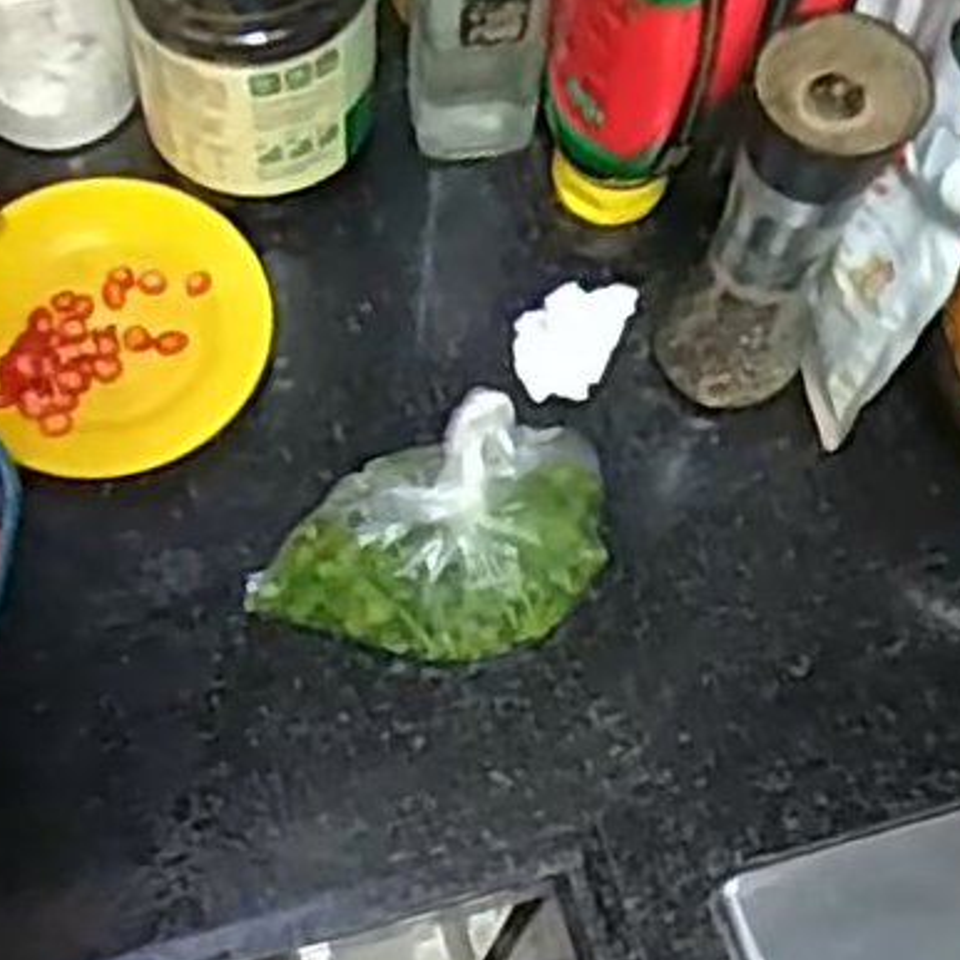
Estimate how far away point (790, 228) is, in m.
0.57
